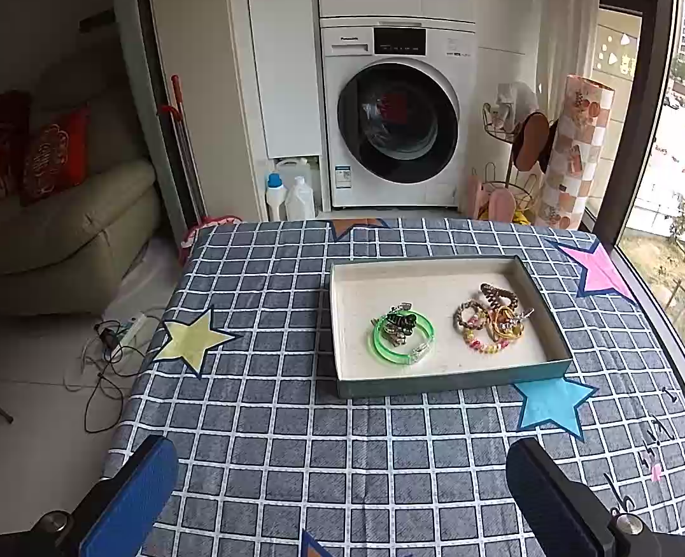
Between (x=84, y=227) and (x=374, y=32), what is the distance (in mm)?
1201

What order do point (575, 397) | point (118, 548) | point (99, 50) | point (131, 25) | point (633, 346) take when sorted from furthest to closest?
point (99, 50), point (131, 25), point (633, 346), point (575, 397), point (118, 548)

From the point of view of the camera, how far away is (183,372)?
46.7cm

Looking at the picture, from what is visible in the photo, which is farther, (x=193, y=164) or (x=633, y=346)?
(x=193, y=164)

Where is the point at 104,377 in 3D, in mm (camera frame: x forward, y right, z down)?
(1131, -812, 315)

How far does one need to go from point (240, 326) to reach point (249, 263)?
0.140 meters

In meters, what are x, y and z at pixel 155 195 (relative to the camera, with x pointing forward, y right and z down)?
(1.411, -0.736, -0.346)

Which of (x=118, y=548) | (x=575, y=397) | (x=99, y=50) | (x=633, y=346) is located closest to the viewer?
(x=118, y=548)

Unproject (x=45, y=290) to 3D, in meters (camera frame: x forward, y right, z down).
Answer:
(1.126, -1.070, 0.010)

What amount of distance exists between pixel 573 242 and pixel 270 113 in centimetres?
129.6

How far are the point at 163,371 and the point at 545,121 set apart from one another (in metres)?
1.371

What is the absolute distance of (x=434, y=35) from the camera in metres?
1.267

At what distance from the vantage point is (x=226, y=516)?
1.058 ft

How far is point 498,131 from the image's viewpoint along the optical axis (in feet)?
4.620

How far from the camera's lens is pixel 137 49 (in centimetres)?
103.3

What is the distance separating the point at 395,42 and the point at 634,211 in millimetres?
1096

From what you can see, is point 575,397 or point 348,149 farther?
point 348,149

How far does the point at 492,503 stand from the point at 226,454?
0.283 m

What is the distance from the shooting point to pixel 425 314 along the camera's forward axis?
0.522 meters

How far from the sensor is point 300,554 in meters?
0.294

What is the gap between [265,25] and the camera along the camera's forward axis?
1277 mm

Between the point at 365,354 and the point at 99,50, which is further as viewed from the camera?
the point at 99,50

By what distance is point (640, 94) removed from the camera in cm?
92.3
